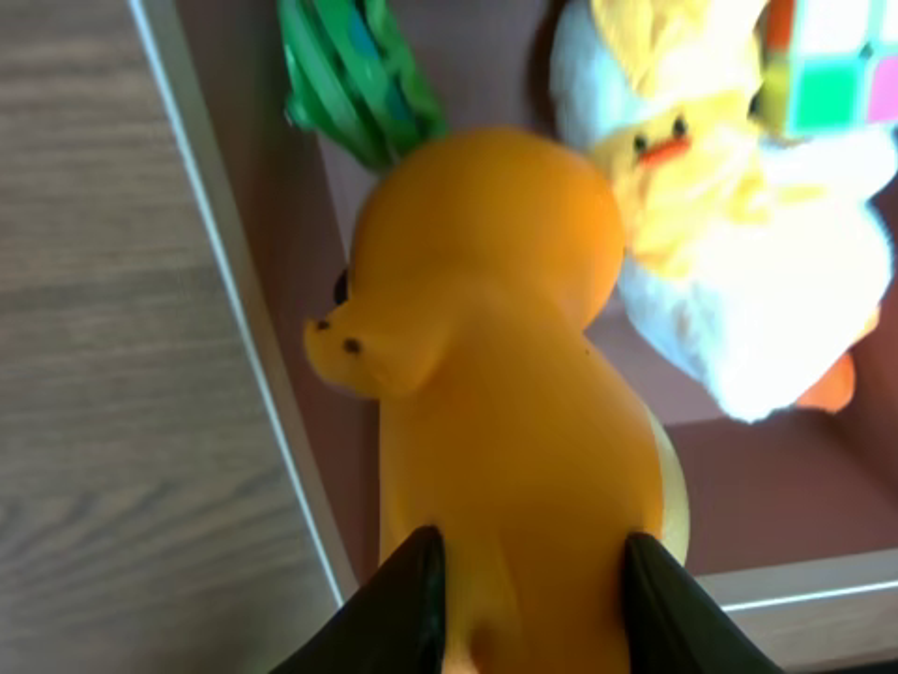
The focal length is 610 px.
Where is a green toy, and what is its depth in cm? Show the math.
Position in the image: (358, 85)
Opposite edges: (285, 109), (408, 46)
Apparent size = √((408 − 285)² + (109 − 46)²) = 138 px
Physical size ≈ 3.5 cm
Distance = focal length × physical size / apparent size = 610 × 3.5 / 138 = 15.5 cm
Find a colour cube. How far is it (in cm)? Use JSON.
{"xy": [891, 57], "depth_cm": 14.6}
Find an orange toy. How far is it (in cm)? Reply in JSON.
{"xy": [498, 375], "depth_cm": 9.4}
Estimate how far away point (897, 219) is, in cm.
19.0
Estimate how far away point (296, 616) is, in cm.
29.9
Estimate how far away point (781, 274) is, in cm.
15.6
